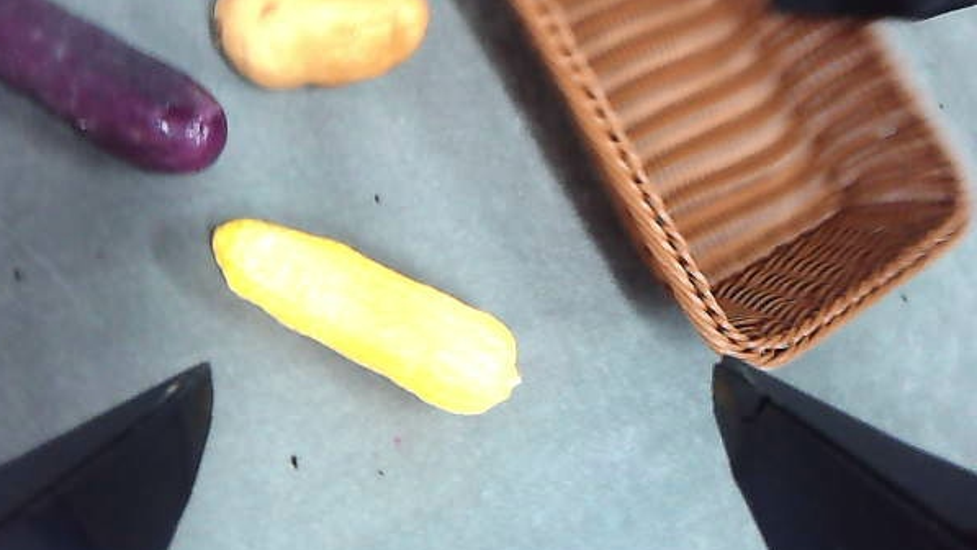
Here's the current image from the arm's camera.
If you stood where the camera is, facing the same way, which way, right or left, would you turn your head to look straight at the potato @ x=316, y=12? left
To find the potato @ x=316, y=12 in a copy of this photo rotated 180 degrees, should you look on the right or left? right
